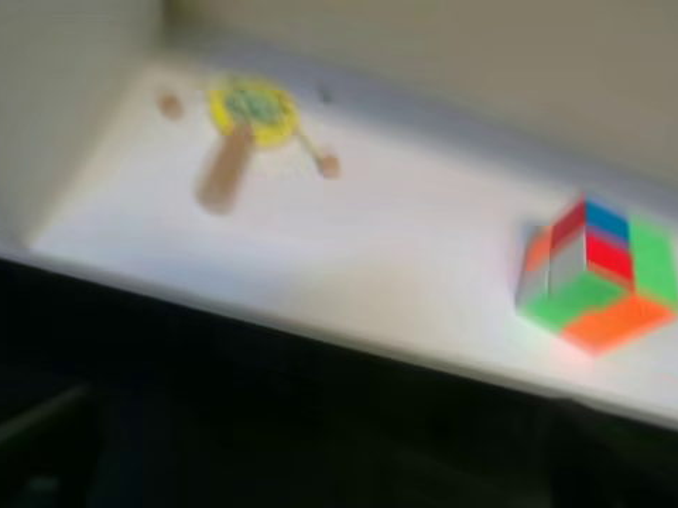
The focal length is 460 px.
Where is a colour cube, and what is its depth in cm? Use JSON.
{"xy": [598, 288], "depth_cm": 21.4}
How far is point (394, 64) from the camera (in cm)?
30.5
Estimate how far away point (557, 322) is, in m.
0.243
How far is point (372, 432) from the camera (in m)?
0.273
